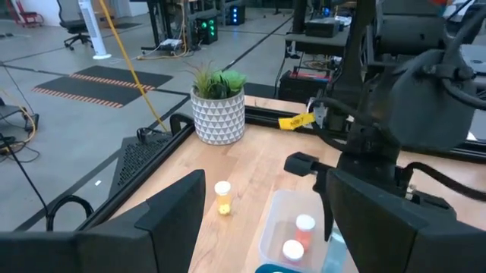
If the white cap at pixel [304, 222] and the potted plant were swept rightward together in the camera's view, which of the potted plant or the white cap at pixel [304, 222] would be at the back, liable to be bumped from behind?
the potted plant
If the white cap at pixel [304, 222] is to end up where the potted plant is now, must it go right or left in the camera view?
left
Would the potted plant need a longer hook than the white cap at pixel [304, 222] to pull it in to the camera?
yes
